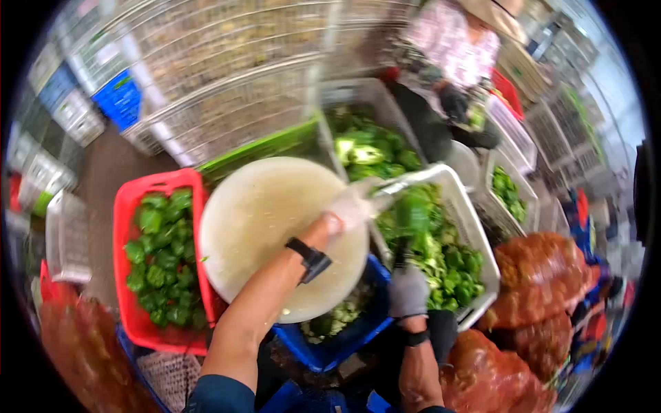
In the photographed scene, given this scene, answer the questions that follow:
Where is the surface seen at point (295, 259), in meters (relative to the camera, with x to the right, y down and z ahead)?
(-0.052, 0.104, 0.319)

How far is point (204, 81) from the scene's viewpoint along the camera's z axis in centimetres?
37.0

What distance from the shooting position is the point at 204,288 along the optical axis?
1.559 ft

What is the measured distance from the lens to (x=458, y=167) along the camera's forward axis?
36.05 inches

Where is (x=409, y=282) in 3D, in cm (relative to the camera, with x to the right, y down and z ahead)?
(17.1, 19.0, 40.0)

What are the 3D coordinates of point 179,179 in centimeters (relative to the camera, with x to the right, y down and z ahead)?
(-48.6, -4.5, 56.4)

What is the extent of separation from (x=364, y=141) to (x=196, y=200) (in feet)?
1.936

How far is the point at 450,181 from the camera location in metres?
0.717

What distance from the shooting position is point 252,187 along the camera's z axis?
573 millimetres

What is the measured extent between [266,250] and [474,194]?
0.931 meters

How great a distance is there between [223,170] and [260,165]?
21.0 cm

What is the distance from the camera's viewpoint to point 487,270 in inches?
24.30

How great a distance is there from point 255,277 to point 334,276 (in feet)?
0.971

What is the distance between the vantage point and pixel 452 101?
52.1cm

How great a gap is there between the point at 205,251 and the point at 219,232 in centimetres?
6.9

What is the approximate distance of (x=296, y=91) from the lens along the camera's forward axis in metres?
0.570

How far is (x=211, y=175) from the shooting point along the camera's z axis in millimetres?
691
